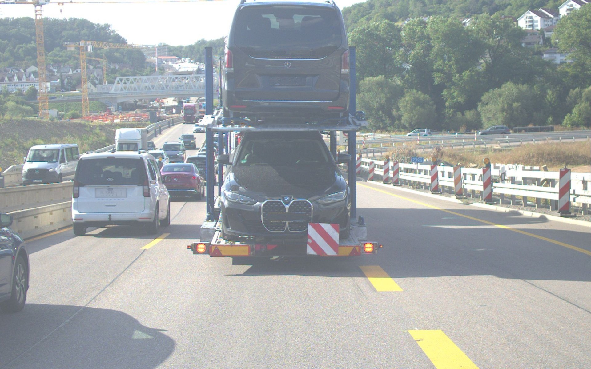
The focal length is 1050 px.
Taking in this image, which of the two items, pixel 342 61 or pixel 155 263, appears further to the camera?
pixel 155 263

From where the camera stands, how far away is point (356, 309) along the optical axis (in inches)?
440

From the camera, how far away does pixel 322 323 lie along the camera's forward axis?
10188 millimetres

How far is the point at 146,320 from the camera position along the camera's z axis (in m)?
10.7

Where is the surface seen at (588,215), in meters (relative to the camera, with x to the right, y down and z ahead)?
(7.39, 0.85, 26.43)

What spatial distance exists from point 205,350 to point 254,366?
2.57ft

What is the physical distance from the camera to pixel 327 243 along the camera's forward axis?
1415cm

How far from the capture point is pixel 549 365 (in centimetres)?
800

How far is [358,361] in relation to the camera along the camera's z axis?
8257mm

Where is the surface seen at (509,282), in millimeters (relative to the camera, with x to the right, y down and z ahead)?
(2755, 1286, 13427)

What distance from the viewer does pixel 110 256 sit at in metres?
17.8

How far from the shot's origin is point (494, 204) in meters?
33.3

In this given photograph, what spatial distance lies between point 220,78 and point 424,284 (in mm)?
6028

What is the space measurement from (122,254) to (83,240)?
3854mm

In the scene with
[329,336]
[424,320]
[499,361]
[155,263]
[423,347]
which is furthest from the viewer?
[155,263]

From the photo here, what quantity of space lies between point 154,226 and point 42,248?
344cm

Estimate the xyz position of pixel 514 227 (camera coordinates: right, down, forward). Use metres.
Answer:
(4.95, 1.03, 23.62)

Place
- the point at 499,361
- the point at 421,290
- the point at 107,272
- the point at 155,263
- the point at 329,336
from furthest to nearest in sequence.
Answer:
1. the point at 155,263
2. the point at 107,272
3. the point at 421,290
4. the point at 329,336
5. the point at 499,361

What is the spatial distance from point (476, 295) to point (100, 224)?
12432mm

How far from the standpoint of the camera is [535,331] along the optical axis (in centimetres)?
954

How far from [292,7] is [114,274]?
450 centimetres

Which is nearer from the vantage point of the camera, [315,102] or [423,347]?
[423,347]
